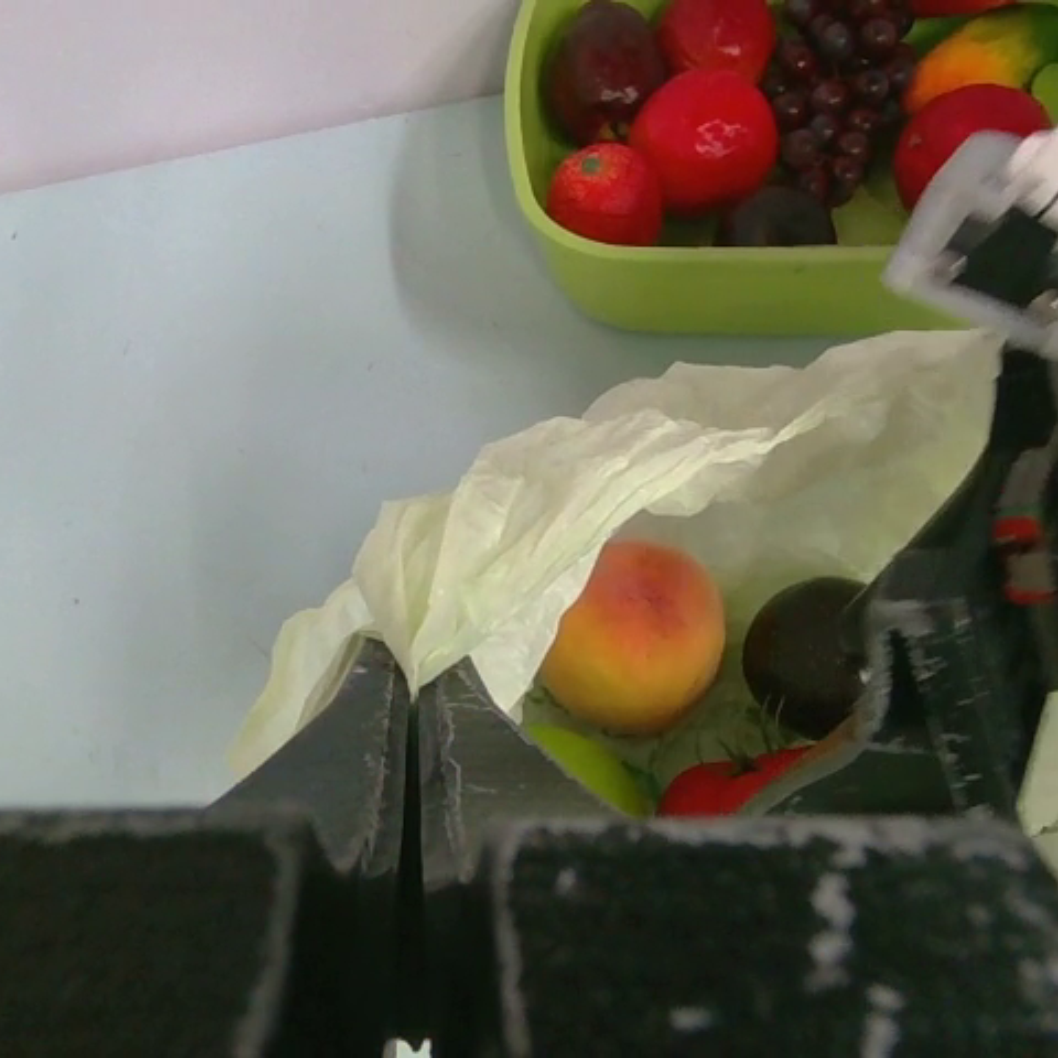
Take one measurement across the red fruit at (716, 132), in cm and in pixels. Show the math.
Physical size ≈ 6.9 cm
Opposite edges: (655, 168), (767, 102)
Apparent size = √((767 - 655)² + (168 - 102)²) = 130 px
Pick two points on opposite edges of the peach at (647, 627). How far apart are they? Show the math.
Physical size ≈ 7.5 cm
Opposite edges: (599, 725), (685, 553)
Apparent size = √((685 - 599)² + (725 - 553)²) = 192 px
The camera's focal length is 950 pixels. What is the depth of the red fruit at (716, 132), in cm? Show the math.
Depth = focal length × physical size / apparent size = 950 × 6.9 / 130 = 50.4 cm
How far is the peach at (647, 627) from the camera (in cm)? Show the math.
Depth = focal length × physical size / apparent size = 950 × 7.5 / 192 = 37.1 cm
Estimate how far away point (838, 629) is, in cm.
34.8
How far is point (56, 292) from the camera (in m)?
0.597
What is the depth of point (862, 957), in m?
0.031
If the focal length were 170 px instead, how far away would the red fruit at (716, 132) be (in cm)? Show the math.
Depth = focal length × physical size / apparent size = 170 × 6.9 / 130 = 9.0 cm
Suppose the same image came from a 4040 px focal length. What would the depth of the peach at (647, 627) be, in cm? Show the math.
Depth = focal length × physical size / apparent size = 4040 × 7.5 / 192 = 157.8 cm
